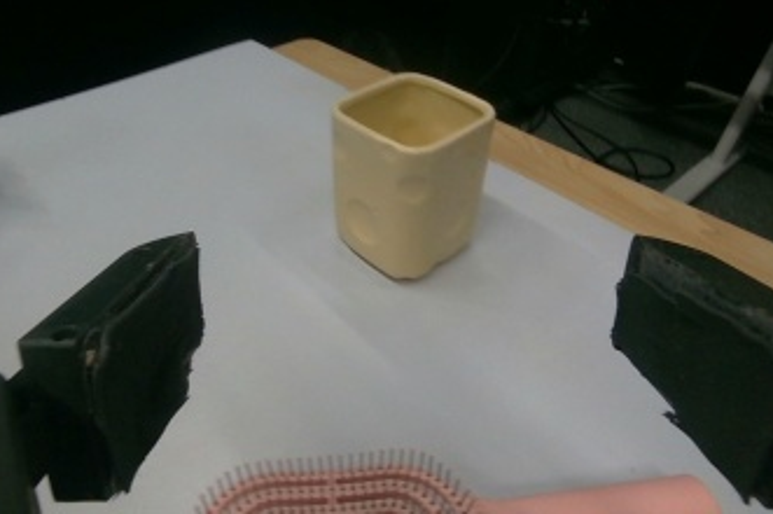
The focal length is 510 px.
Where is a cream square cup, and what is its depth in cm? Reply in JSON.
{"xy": [414, 124], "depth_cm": 36.1}
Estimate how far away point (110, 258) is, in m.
0.37
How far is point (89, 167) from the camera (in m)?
0.46
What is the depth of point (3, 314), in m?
0.33
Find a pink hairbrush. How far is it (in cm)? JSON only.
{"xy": [393, 482], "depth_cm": 23.9}
